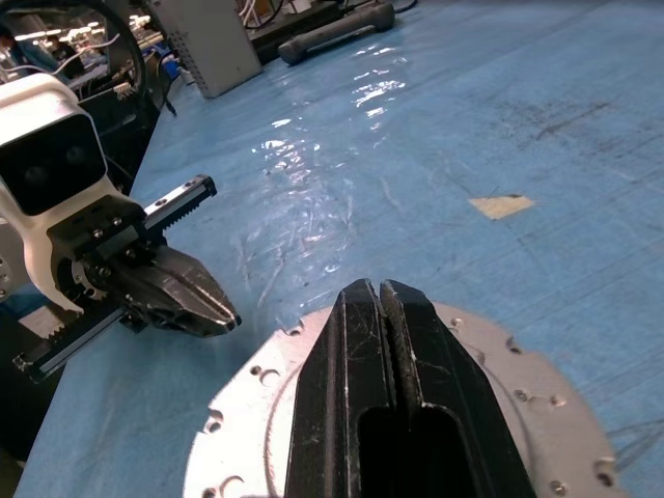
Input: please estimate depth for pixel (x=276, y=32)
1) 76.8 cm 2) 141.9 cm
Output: 1
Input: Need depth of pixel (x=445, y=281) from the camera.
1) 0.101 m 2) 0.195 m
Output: 2
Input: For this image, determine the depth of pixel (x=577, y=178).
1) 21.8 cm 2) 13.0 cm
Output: 1
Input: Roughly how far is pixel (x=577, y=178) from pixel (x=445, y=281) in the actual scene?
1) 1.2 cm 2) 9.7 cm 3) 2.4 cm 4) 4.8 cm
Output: 2
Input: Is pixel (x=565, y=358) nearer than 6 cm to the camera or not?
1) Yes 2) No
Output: 2
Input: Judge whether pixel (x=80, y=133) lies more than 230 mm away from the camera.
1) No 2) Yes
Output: 1
